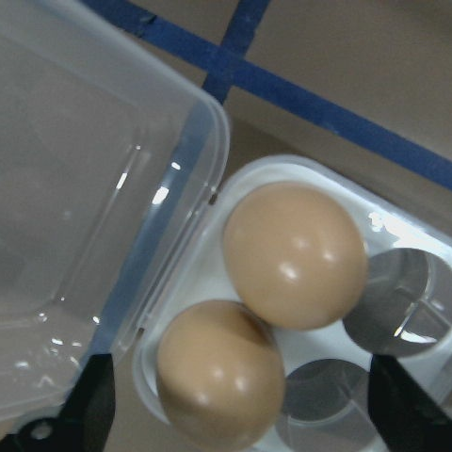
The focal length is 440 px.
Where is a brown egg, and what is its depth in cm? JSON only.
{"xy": [221, 380], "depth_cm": 12.5}
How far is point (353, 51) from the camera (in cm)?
15.9
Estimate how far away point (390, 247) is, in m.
0.14
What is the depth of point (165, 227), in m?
0.17
